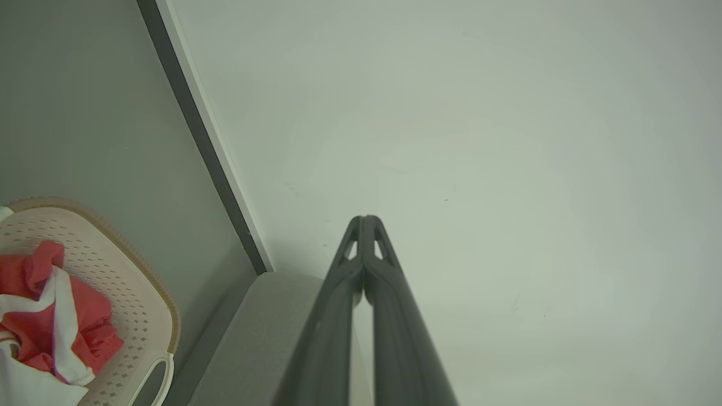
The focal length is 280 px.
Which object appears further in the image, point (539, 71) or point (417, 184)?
point (417, 184)

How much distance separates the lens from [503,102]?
45.1cm

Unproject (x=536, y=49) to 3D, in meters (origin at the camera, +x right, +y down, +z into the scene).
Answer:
(0.269, -0.235, 0.412)

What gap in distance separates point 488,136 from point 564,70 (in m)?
0.144

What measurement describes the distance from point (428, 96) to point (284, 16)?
28.1cm

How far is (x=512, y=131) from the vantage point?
18.34 inches

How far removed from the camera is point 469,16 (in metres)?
0.404

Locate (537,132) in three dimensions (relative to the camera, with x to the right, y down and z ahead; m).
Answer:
(0.302, -0.121, 0.460)

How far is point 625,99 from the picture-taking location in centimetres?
42.2

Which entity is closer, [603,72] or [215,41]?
[603,72]

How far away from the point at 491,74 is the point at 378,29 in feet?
0.634

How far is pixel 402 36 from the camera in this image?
0.430 m

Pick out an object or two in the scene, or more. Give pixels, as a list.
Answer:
- basket (135,304)
- clothing (39,315)

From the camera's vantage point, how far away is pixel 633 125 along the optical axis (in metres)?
0.436

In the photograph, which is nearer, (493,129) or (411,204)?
(493,129)

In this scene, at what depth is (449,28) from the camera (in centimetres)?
41.7

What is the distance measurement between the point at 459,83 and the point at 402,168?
17.2 centimetres

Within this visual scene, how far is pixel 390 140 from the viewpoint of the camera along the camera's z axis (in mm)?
505
